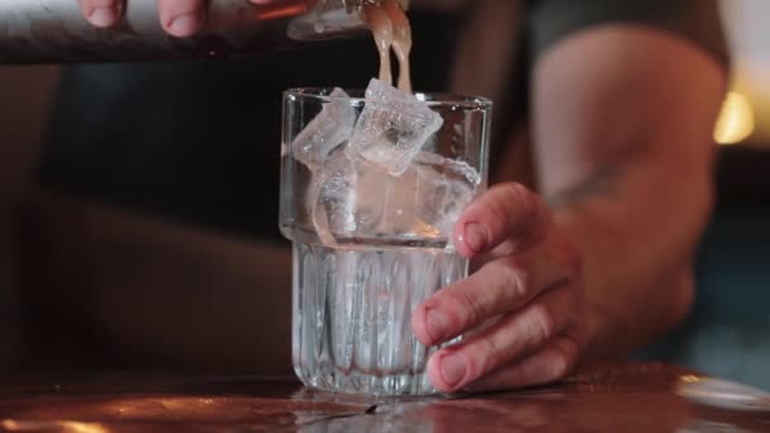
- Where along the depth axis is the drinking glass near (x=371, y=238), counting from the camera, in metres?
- ~0.758 metres
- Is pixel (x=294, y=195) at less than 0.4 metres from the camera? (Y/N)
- N
